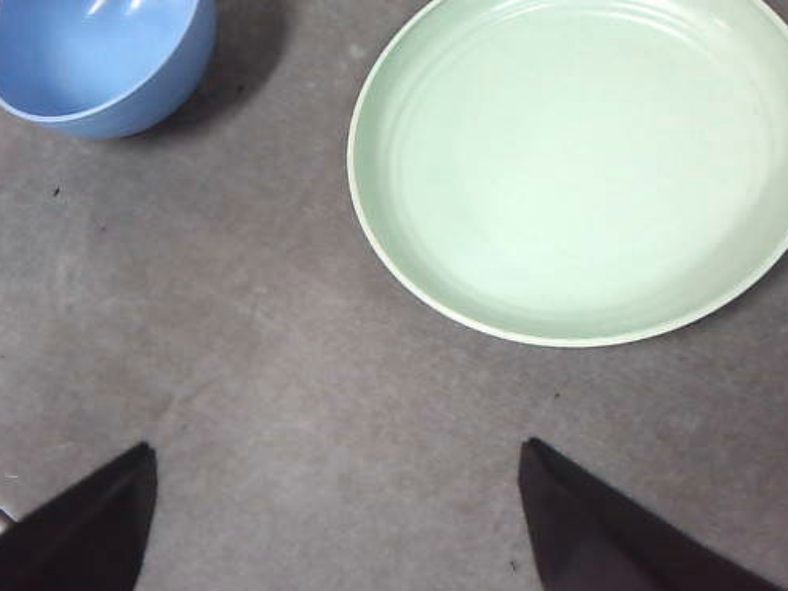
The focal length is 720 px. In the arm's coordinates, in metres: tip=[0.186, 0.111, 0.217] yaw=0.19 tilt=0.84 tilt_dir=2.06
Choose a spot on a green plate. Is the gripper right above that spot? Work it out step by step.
Green plate: pixel (589, 134)
Going straight down, the gripper lands at: (483, 554)
Offset right in the picture ≈ 0.064 m
Offset up in the picture ≈ 0.184 m
Picture right, in the arm's axes = (cos(yaw), sin(yaw)) = (cos(0.19), sin(0.19)) = (0.982, 0.189)
Picture up, in the arm's axes = (-sin(yaw), cos(yaw)) = (-0.189, 0.982)
Move = offset right * picture right + offset up * picture up = 0.064 * (0.982, 0.189) + 0.184 * (-0.189, 0.982) = (0.028, 0.193) m
Goal = tip + move = (0.186, 0.111) + (0.028, 0.193) = (0.214, 0.304) m
Length of the move = sqrt(0.028^2 + 0.193^2) = 0.195 m
Lined up (within 0.02 m)? 0.195 >= 0.02, so no
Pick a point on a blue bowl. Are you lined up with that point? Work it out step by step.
Blue bowl: pixel (95, 55)
Going straight down, the gripper lands at: (483, 554)
Offset right in the picture ≈ -0.201 m
Offset up in the picture ≈ 0.275 m
Picture right, in the arm's axes = (cos(yaw), sin(yaw)) = (cos(0.19), sin(0.19)) = (0.982, 0.189)
Picture up, in the arm's axes = (-sin(yaw), cos(yaw)) = (-0.189, 0.982)
Move = offset right * picture right + offset up * picture up = -0.201 * (0.982, 0.189) + 0.275 * (-0.189, 0.982) = (-0.249, 0.232) m
Goal = tip + move = (0.186, 0.111) + (-0.249, 0.232) = (-0.063, 0.343) m
Length of the move = sqrt((-0.249)^2 + 0.232^2) = 0.340 m
Lined up (within 0.02 m)? 0.340 >= 0.02, so no
